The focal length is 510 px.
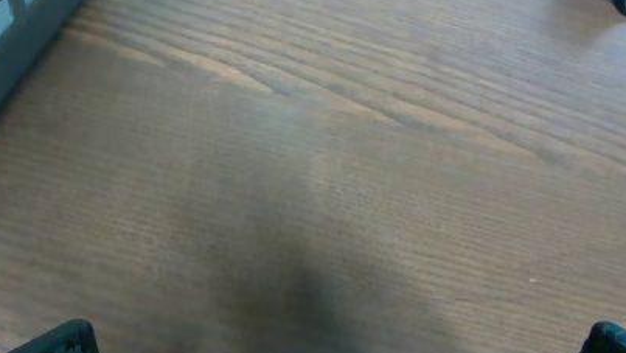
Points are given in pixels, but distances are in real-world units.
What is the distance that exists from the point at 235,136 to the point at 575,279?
18.6 cm

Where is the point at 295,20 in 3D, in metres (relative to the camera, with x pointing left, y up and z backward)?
(0.011, 0.101, -0.326)

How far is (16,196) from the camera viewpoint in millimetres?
219

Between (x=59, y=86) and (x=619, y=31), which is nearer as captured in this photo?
(x=59, y=86)

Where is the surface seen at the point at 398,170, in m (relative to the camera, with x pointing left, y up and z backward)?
(-0.046, 0.003, -0.267)

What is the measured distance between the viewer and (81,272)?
20.5cm

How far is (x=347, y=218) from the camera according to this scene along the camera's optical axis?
24.3 cm

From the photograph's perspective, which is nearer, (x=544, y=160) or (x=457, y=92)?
(x=544, y=160)

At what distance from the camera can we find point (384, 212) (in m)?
0.249

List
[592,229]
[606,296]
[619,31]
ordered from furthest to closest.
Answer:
1. [619,31]
2. [592,229]
3. [606,296]

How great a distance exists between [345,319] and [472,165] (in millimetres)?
120

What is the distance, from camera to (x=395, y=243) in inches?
9.42

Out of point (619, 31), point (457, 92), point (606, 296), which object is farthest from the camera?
point (619, 31)

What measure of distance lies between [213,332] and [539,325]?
0.146 meters

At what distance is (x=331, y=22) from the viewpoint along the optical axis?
33.2 cm

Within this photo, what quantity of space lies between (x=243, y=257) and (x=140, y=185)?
0.058m

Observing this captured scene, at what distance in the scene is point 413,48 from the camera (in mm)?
331

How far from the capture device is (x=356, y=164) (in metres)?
0.264

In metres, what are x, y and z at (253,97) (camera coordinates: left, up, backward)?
(0.032, 0.044, -0.279)

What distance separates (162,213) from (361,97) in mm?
132

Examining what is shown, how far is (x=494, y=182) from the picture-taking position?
27.4 centimetres

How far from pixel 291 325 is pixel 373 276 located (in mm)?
44

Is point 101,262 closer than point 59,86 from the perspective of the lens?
Yes
